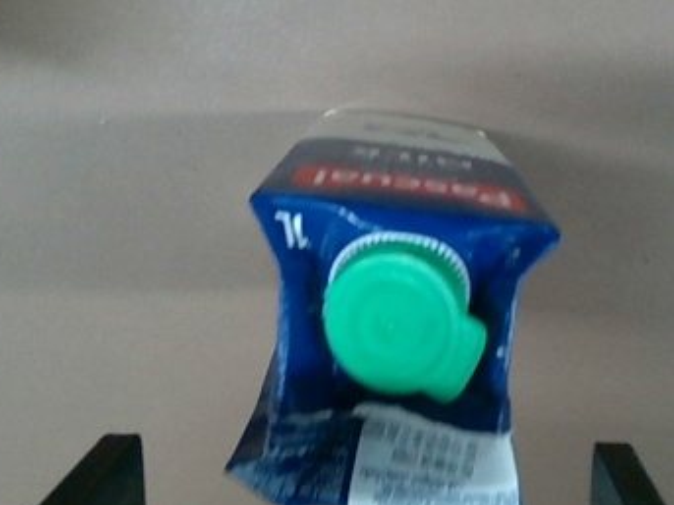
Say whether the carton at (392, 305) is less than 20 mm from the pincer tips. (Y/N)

N

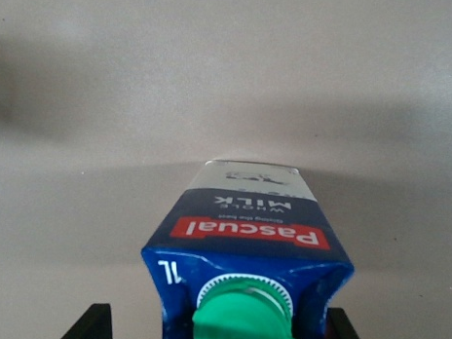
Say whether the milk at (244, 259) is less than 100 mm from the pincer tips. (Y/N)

Y

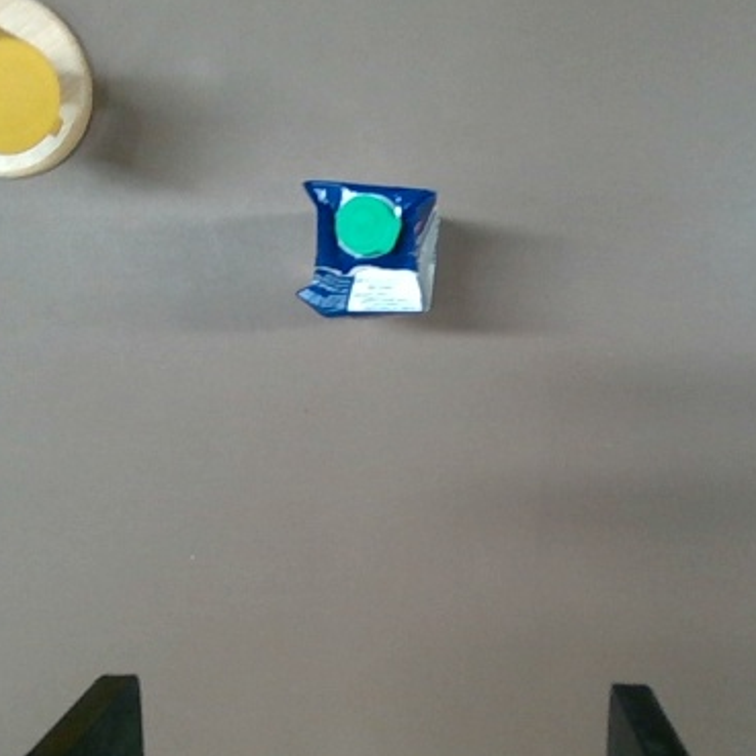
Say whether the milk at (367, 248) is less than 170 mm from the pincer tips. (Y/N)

N

